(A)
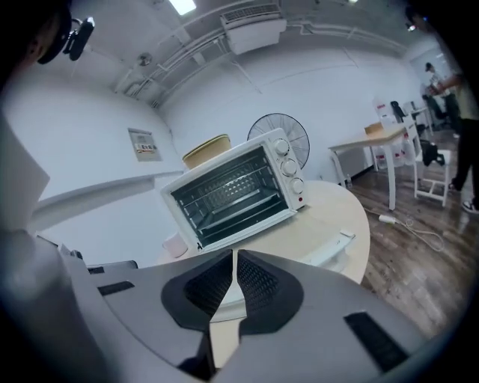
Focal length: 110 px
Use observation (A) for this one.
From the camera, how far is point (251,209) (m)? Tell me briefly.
About 0.386 meters.

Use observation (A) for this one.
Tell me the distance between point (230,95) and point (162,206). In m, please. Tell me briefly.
Roughly 2.047 meters.

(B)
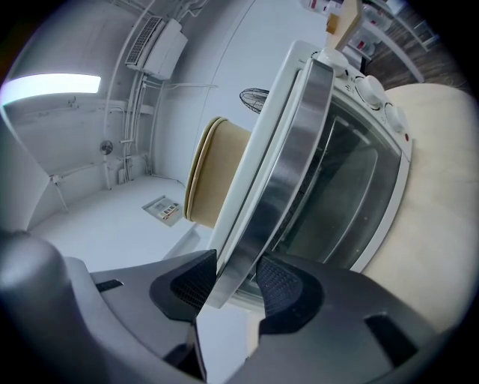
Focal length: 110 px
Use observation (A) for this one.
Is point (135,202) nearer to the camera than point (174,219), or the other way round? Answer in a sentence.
Pretty sure it's point (174,219).

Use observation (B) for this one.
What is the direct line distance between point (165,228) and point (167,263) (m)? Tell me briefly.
Straight line: 1.433 meters.

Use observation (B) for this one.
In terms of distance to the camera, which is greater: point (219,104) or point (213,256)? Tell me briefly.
point (219,104)

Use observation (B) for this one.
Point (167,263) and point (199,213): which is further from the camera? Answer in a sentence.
Point (199,213) is more distant.

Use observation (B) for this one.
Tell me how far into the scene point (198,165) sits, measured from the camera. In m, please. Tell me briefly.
0.127 meters.

